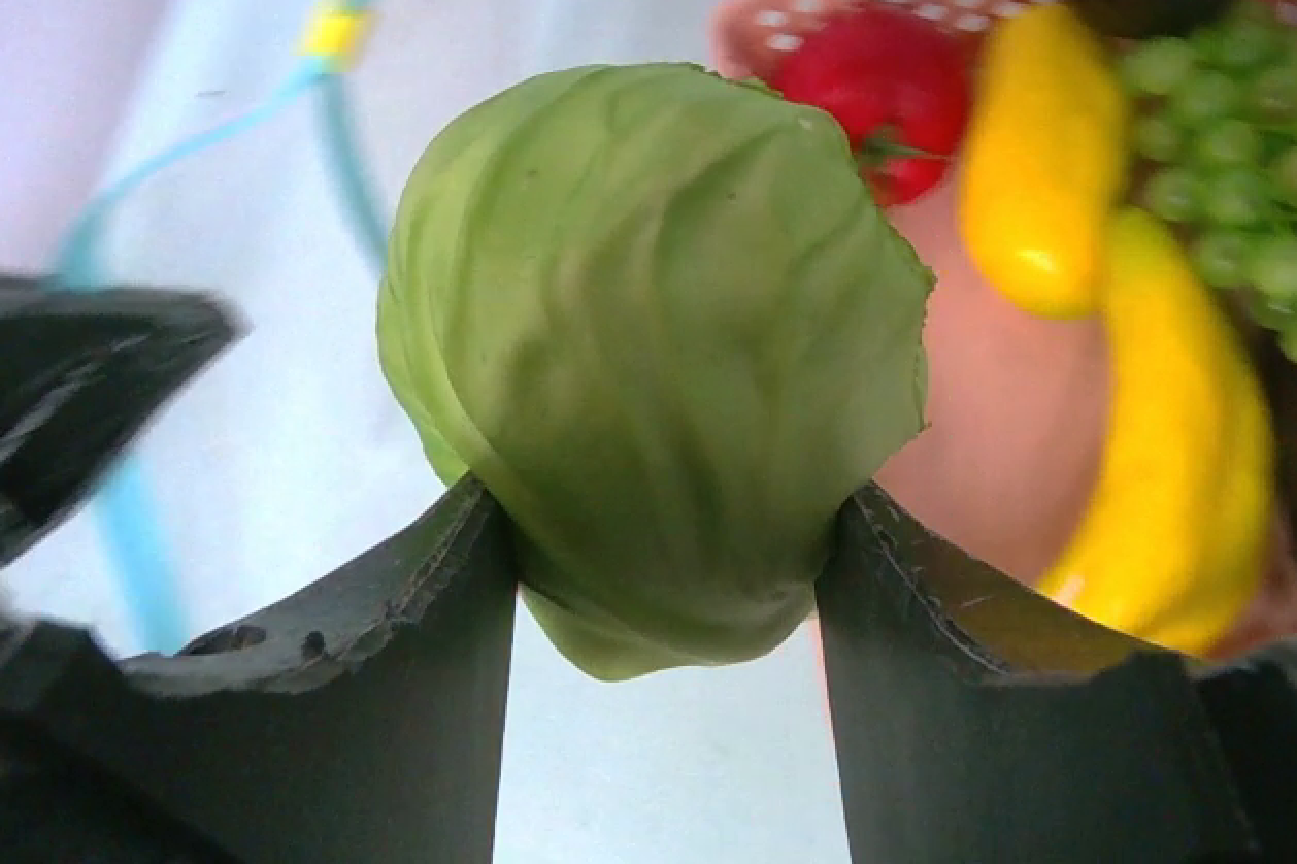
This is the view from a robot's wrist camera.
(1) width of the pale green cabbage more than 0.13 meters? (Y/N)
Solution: N
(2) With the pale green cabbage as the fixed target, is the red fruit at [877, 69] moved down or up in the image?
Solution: down
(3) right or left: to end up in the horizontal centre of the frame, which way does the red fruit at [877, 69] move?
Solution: left
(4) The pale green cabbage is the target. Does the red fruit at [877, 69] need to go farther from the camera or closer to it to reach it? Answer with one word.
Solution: closer
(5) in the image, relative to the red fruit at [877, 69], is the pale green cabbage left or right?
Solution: left
